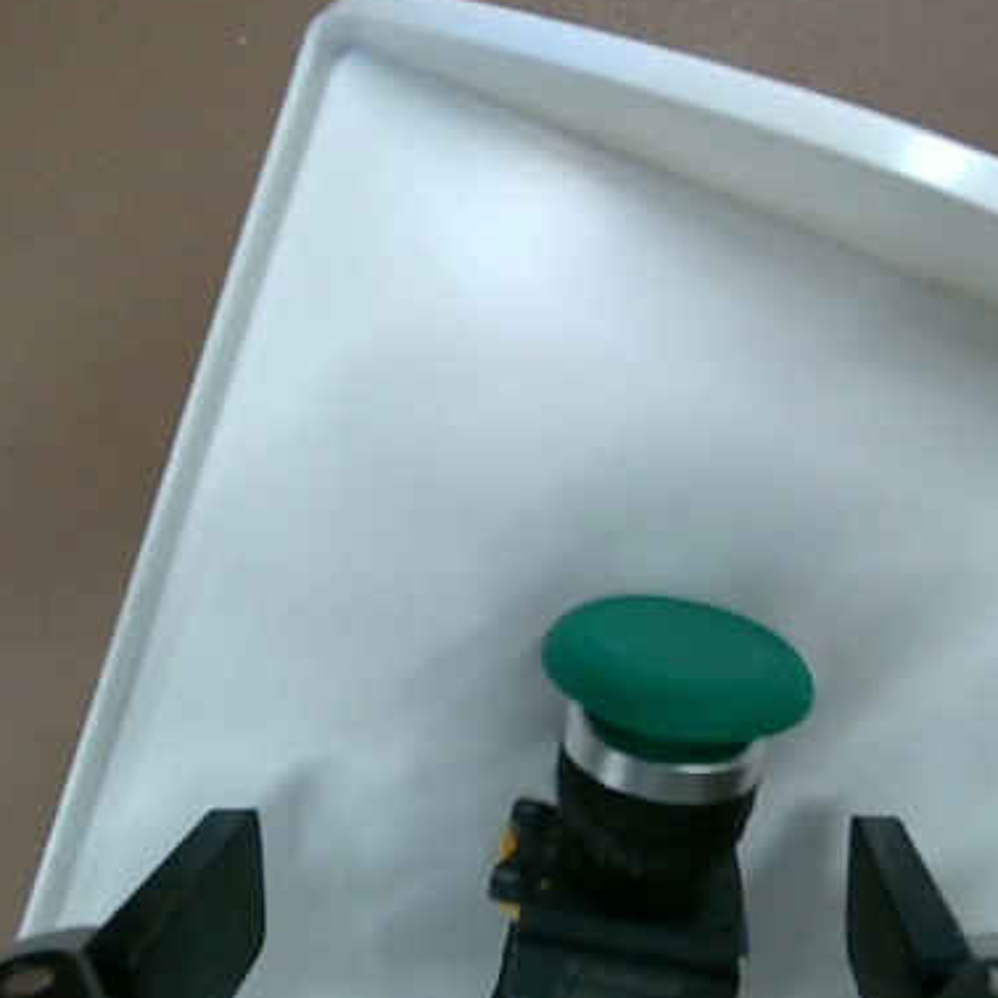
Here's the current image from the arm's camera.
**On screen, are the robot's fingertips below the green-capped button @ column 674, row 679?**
yes

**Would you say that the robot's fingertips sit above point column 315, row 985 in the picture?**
yes

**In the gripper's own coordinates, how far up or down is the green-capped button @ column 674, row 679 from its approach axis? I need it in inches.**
1.3 in up

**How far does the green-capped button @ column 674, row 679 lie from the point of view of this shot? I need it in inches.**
approximately 5.6 in

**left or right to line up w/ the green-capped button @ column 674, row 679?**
right

